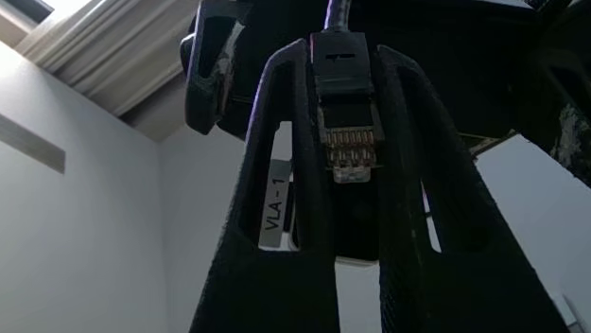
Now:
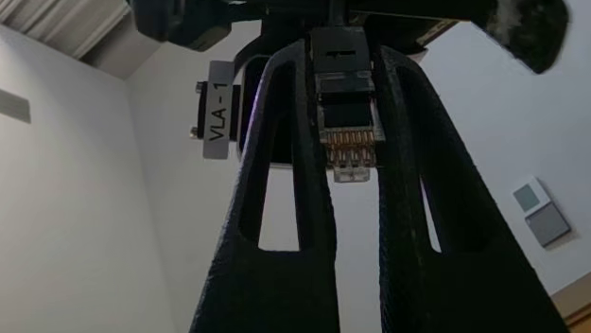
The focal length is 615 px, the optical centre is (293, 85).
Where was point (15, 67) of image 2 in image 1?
[57, 117]
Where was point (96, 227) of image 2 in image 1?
[111, 287]
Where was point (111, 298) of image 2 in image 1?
out of view
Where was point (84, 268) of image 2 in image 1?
[93, 327]
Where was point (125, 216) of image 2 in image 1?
[140, 279]
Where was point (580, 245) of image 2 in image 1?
out of view
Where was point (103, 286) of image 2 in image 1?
out of view
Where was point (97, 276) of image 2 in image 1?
out of view
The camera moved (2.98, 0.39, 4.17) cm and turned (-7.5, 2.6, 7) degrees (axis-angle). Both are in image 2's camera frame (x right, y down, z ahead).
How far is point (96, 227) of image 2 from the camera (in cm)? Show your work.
Same point in image 1: (111, 287)
Lens distortion: small
With the camera's turn undone = (111, 287) rotated by (7.5, -2.6, -7) degrees = (108, 225)
Parallax in x = 108 - 96 = 12 px
Pixels from centre = 108 - 293 = -185 px
Depth = (focal length · move right - pixels from centre · move ahead) / parallax = (615 · 2.98 - (-185) · 4.17) / 12 = (1832.7 - (-771.45)) / 12 = 2604.15 / 12 = 217.0 cm
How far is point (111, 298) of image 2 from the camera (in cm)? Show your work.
Same point in image 1: out of view, so can't triangulate
Estimated depth ≈ 201.1 cm
